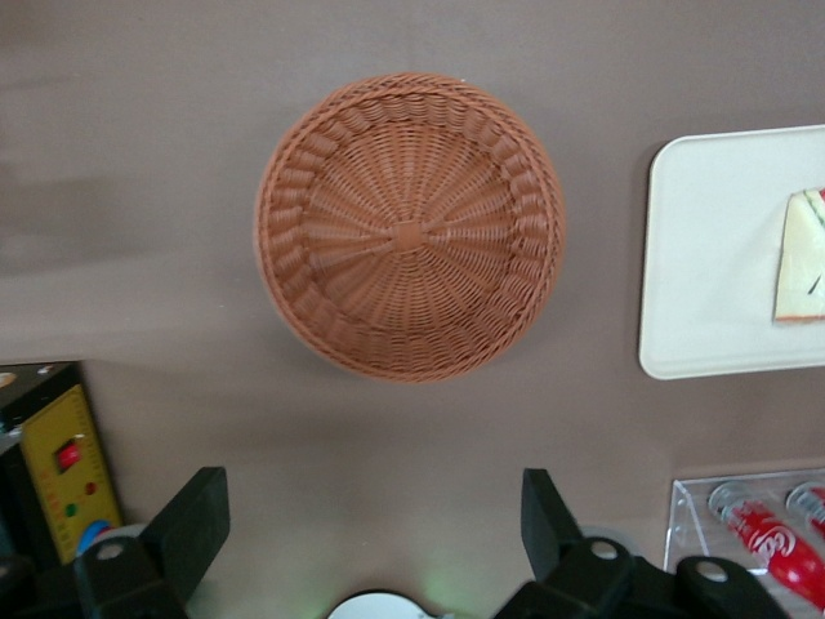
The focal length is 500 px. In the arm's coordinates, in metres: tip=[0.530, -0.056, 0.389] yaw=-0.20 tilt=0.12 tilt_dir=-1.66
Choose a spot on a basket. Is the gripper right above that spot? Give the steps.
Basket: pixel (409, 227)
Going straight down, the gripper lands at: (397, 265)
Error right in the image ≈ 0.013 m
Error up in the image ≈ 0.039 m
Image right, in the arm's axes = (cos(yaw), sin(yaw)) = (cos(-0.20), sin(-0.20)) = (0.980, -0.199)
Image up, in the arm's axes = (-sin(yaw), cos(yaw)) = (0.199, 0.980)
Move = error right · image right + error up · image up = 0.013 · (0.980, -0.199) + 0.039 · (0.199, 0.980) = (0.021, 0.036) m
Goal = tip + move = (0.530, -0.056) + (0.021, 0.036) = (0.551, -0.020) m
Length of the move = √(0.021² + 0.036²) = 0.042 m
Lined up (within 0.02 m)? 0.042 ≥ 0.02, so no
